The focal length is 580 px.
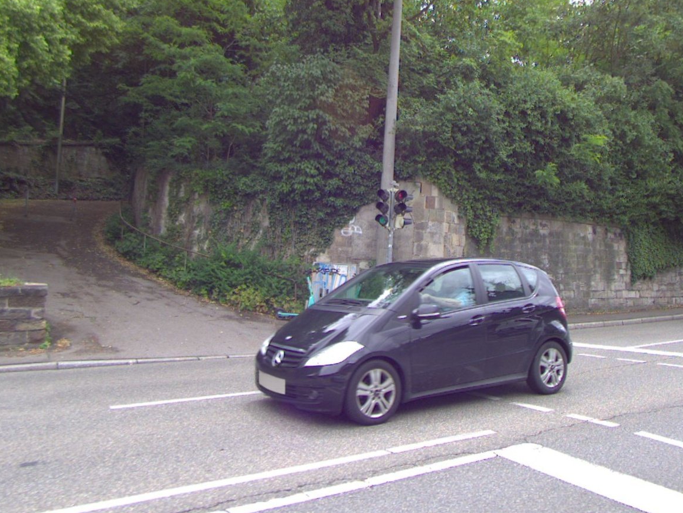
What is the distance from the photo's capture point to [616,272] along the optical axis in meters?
19.9

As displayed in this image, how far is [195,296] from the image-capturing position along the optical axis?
1446cm

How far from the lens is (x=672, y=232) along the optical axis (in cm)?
2219

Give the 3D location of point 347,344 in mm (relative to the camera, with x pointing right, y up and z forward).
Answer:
(71, -927, 6385)

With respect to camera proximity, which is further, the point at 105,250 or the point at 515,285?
the point at 105,250

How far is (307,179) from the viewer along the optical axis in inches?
586

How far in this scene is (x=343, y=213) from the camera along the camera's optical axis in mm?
15169

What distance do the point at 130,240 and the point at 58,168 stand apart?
16869 mm

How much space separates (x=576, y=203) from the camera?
59.9ft

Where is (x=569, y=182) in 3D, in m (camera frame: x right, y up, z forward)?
(6.59, 2.07, 16.80)

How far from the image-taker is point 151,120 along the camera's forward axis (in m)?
18.9

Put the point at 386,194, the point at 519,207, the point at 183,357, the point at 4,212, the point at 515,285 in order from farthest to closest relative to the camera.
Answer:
the point at 4,212
the point at 519,207
the point at 386,194
the point at 183,357
the point at 515,285

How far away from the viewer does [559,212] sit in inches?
717

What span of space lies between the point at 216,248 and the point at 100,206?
1148 cm

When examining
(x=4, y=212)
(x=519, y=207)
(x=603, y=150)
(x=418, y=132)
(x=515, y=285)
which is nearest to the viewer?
(x=515, y=285)

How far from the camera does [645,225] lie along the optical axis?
20742 mm

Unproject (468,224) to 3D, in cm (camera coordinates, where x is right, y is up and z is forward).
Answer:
(344, 82, 1572)

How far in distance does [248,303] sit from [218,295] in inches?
36.9

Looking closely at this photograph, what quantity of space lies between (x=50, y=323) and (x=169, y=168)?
803 centimetres

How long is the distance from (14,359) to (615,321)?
1434cm

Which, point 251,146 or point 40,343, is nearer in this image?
point 40,343

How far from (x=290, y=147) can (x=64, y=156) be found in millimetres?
21360

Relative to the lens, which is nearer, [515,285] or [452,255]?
[515,285]
